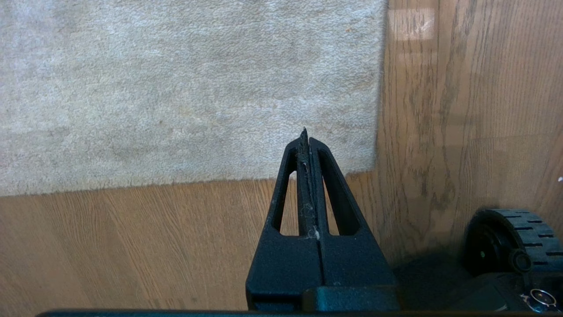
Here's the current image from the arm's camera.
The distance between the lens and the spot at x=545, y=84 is 16.4 in.
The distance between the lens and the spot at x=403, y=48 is 15.9 in.
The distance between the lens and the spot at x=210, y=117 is 17.5 in.
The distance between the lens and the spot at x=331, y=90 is 16.4 in.
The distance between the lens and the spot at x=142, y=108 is 17.5 in.
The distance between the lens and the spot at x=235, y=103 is 17.1 in.
